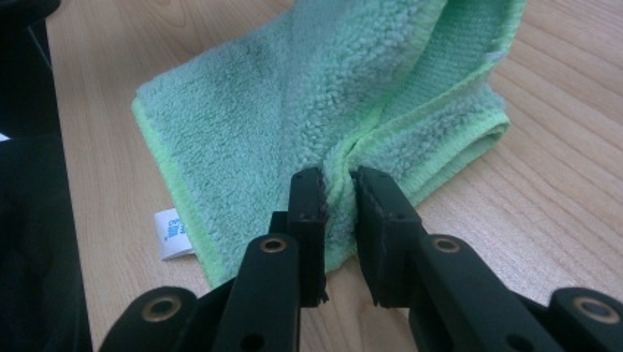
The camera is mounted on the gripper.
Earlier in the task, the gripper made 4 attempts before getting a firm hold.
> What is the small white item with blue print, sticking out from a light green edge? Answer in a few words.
A fabric label
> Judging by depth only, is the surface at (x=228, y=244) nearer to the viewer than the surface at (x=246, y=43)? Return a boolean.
True
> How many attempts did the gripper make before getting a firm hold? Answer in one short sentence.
The gripper made 4 attempts.
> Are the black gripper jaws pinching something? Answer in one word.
Yes
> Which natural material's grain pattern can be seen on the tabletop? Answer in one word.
Wood
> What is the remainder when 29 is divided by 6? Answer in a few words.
The remainder is 5
